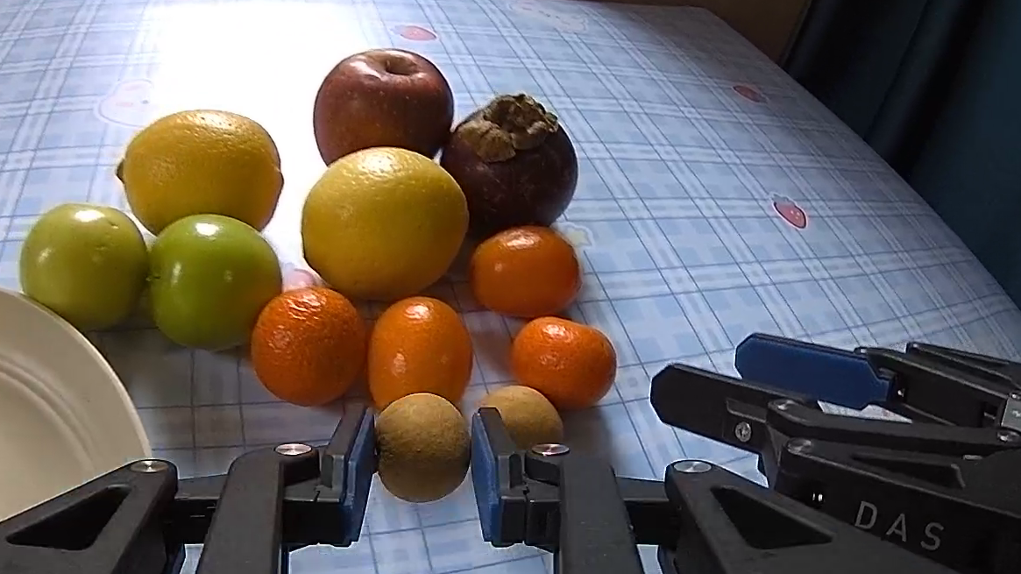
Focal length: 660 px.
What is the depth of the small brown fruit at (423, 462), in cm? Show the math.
True size ≈ 2.5 cm
Edges: (420, 392), (426, 501)
Apparent size = √((426 − 420)² + (501 − 392)²) = 109 px
Distance from the camera = focal length × true size ÷ apparent size = 660 × 2.5 ÷ 109 = 15.1 cm
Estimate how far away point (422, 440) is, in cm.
13.8
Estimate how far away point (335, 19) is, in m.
0.429
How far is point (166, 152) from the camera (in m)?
0.223
